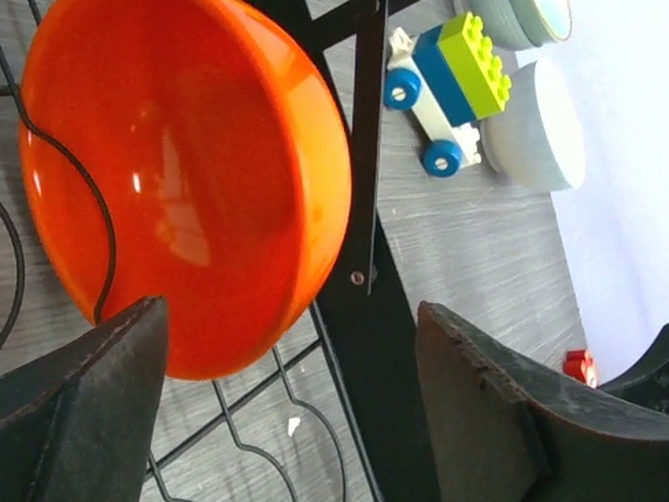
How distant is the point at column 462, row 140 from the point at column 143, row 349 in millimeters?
362 millimetres.
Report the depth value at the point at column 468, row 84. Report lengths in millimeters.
405 millimetres.
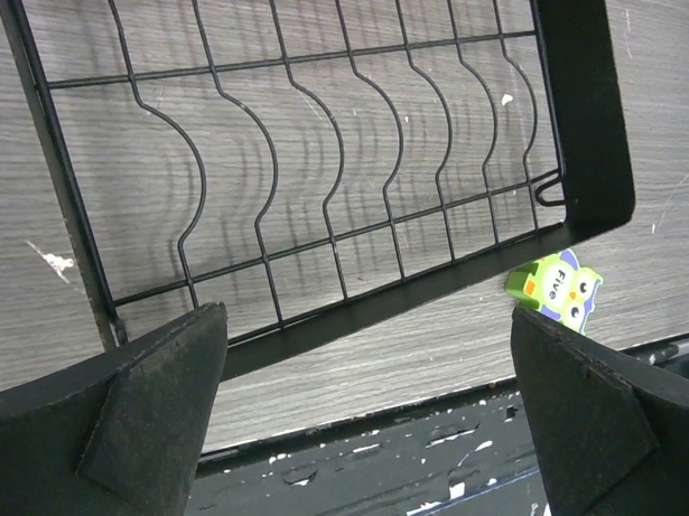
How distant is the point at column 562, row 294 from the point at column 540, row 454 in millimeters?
223 millimetres.
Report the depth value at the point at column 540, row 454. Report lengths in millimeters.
122 millimetres.
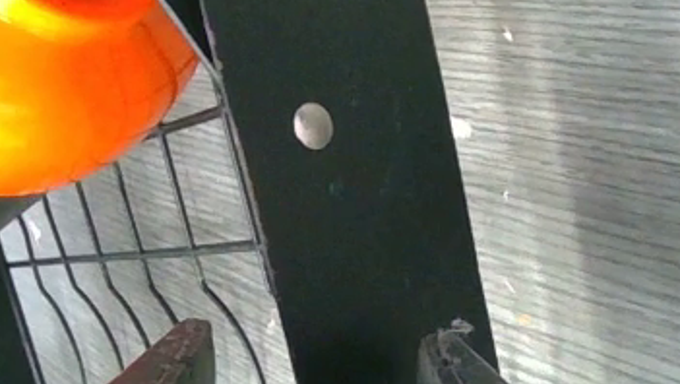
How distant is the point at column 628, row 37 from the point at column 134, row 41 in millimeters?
96 millimetres.
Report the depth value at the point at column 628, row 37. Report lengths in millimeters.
156 millimetres.
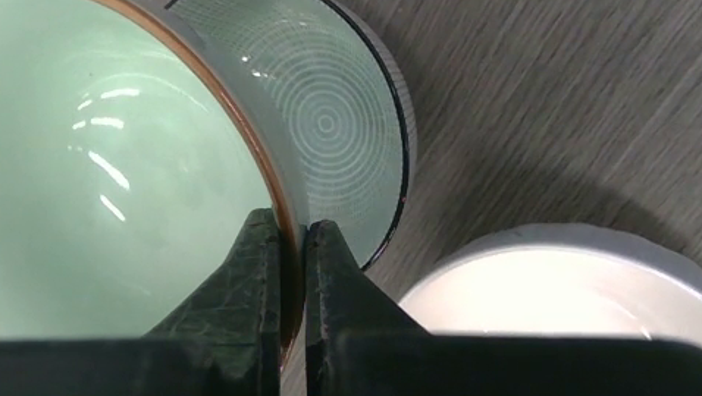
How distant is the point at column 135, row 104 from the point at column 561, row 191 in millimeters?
148 millimetres.
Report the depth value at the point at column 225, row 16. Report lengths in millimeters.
201 millimetres.
